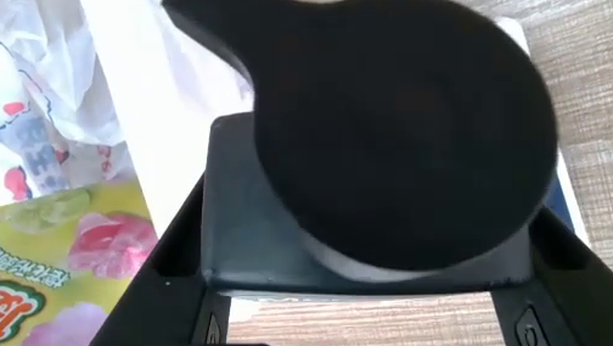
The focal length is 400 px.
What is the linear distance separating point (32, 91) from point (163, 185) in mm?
163

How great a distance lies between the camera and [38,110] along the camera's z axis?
32.3 cm

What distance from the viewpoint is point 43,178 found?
0.325 metres

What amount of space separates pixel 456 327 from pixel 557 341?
6.42 inches

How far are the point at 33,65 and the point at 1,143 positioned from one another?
65 mm

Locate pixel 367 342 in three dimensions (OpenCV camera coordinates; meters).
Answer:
(0.039, 0.108, 0.249)

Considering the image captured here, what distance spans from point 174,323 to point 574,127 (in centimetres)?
19.0

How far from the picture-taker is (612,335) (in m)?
0.068

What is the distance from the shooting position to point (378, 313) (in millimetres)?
241

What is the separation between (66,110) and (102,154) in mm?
46

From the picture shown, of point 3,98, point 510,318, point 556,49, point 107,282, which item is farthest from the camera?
point 3,98

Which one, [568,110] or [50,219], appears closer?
[568,110]

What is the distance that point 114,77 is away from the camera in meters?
0.209

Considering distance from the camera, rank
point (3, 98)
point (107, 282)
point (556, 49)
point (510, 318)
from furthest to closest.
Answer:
point (3, 98)
point (107, 282)
point (556, 49)
point (510, 318)

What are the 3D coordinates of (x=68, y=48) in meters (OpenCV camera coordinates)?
(-0.182, -0.096, 0.306)

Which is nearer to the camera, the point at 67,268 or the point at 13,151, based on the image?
the point at 67,268

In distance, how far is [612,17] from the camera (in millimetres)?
166

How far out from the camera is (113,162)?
329mm

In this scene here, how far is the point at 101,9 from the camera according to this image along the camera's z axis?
0.207 meters

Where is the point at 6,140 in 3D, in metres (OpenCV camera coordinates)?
(-0.230, -0.025, 0.307)

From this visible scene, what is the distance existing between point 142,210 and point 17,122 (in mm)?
136

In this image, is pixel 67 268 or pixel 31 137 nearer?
pixel 67 268

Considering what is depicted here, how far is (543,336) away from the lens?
0.079 meters
